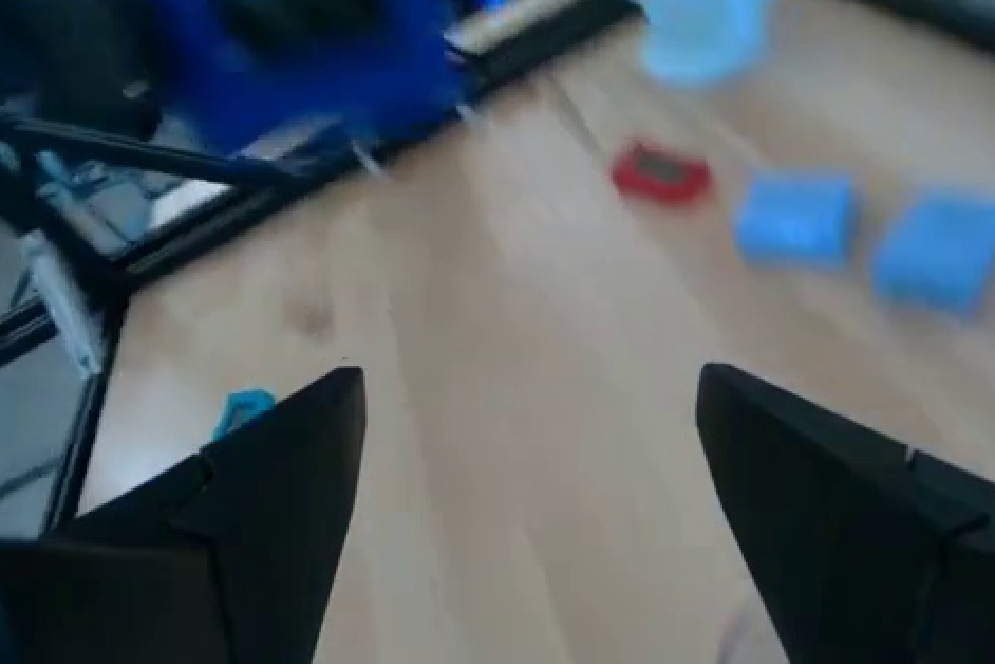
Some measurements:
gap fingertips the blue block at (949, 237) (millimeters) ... 313
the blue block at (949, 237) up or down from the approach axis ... down
